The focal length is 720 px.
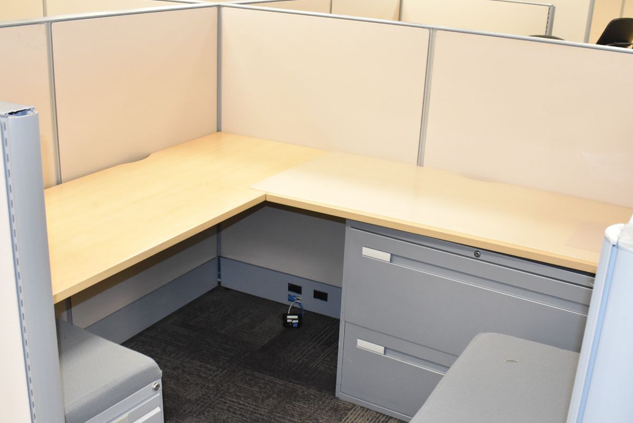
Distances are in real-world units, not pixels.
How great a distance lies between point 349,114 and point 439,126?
32cm

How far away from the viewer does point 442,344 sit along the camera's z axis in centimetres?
207

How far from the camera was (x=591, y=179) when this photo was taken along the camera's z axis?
216 centimetres

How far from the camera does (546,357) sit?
153 cm

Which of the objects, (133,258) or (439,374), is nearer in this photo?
(133,258)

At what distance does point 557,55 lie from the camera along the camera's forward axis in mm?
2138

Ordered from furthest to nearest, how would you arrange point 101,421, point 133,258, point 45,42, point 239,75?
1. point 239,75
2. point 45,42
3. point 133,258
4. point 101,421

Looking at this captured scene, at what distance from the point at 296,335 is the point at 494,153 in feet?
3.33

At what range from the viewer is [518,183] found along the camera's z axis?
2.28 meters

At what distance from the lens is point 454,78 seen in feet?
7.55

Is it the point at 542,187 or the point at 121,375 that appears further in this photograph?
the point at 542,187

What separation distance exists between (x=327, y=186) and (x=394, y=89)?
0.46 m

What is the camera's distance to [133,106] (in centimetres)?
231

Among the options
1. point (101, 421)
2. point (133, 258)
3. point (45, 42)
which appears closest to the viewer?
point (101, 421)

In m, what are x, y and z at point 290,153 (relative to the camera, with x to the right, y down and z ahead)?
(-0.09, -0.20, 2.51)

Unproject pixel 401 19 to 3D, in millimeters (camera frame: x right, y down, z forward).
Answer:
(477, -1069, 4111)

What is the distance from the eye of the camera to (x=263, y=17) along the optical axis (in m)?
2.57

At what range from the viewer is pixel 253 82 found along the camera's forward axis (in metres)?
2.64

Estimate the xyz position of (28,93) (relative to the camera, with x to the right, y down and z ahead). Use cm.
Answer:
(-75, -30, 194)

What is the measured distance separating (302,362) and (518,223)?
3.23 ft

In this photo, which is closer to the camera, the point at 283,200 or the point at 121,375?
the point at 121,375

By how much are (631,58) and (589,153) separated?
0.29 meters

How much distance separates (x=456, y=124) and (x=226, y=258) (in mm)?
1174
